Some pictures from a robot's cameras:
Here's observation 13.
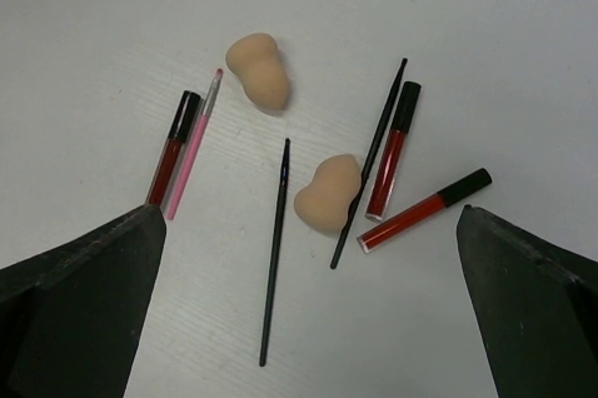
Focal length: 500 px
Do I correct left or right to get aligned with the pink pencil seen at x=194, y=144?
left
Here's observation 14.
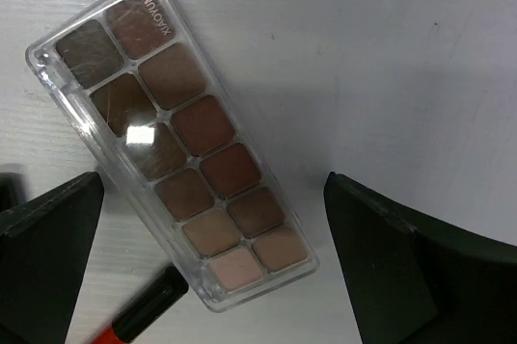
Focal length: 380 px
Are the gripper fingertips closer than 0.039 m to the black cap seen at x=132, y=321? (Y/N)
N.
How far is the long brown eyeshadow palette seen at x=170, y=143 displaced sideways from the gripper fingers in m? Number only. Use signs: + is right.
-0.015
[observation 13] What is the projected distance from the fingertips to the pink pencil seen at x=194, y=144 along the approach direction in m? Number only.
0.157
